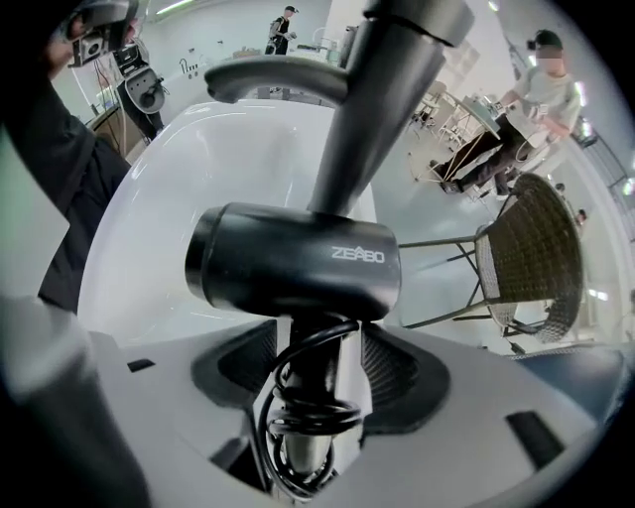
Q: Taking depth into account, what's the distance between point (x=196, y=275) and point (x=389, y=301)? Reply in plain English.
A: approx 5.0in
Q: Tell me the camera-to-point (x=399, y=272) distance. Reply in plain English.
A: I'd estimate 3.7in.
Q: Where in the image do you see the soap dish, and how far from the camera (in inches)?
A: I can't tell, because I don't see any soap dish.
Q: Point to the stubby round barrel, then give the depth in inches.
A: (x=298, y=267), 3.4in
